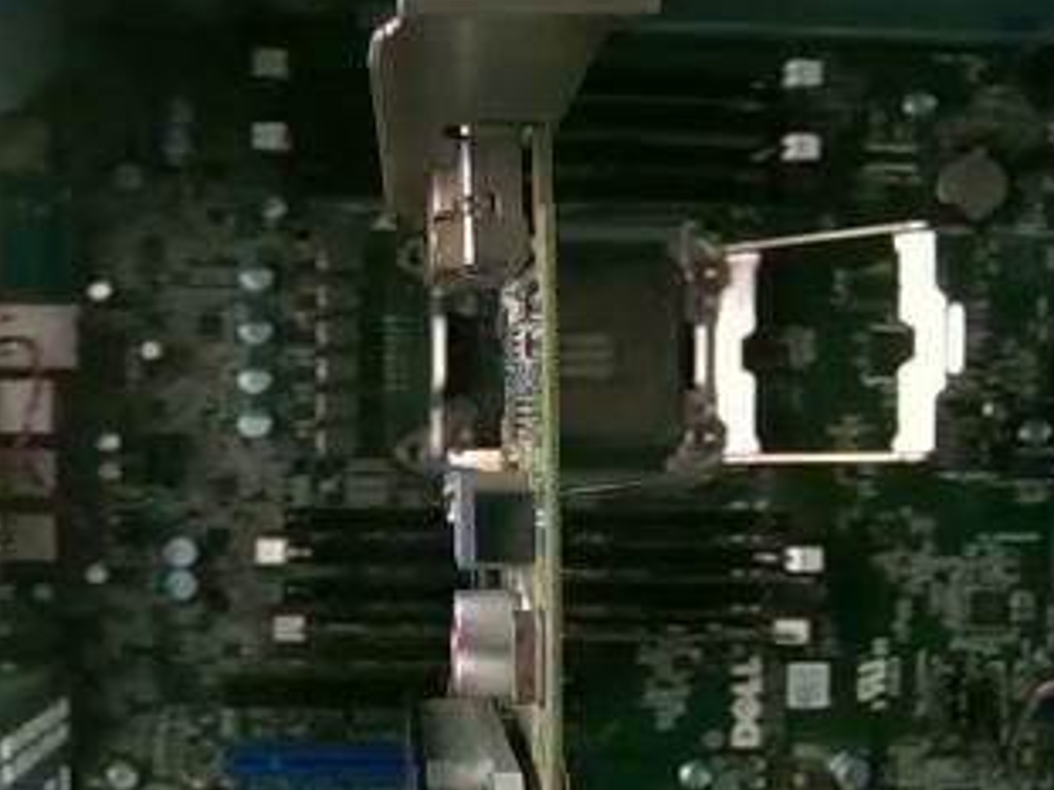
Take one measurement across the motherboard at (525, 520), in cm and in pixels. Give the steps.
Real span ≈ 29.8 cm
Opposite edges: (5, 520), (1048, 520)
Apparent span = 1048 − 5 = 1043 px
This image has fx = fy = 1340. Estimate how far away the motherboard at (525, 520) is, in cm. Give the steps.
Distance from the camera = focal length × real span / apparent span = 1340 × 29.8 / 1043 = 38.3 cm
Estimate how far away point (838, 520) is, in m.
0.386
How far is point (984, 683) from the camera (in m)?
0.388
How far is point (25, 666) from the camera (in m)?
0.357
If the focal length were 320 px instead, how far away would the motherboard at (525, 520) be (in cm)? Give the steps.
Distance from the camera = focal length × real span / apparent span = 320 × 29.8 / 1043 = 9.1 cm
